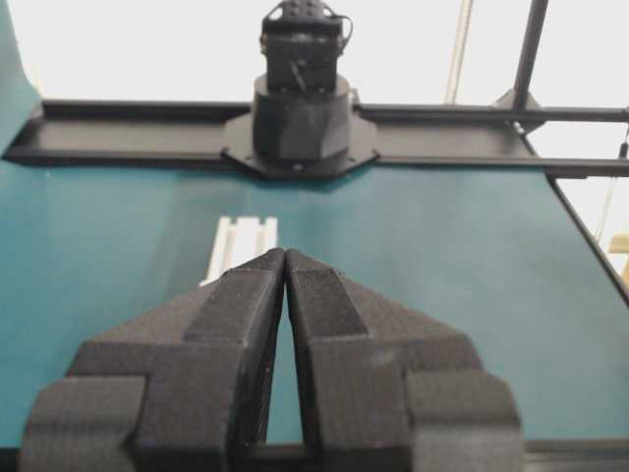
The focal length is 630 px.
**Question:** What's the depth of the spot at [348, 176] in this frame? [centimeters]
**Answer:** Somewhere near 83.1 centimeters.

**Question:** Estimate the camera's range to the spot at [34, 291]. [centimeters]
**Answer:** I'd say 61.8 centimeters.

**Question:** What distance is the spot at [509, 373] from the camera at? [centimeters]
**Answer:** 53.0 centimeters.

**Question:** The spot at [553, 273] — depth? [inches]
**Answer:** Estimated at 25.6 inches.

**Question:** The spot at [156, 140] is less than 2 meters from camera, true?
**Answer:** Yes

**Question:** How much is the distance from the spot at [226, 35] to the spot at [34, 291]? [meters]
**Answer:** 0.820 meters or so.

